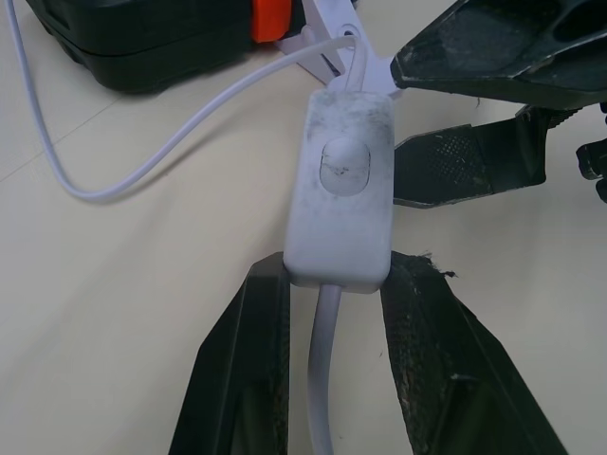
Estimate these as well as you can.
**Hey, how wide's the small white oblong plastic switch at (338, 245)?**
0.023 m

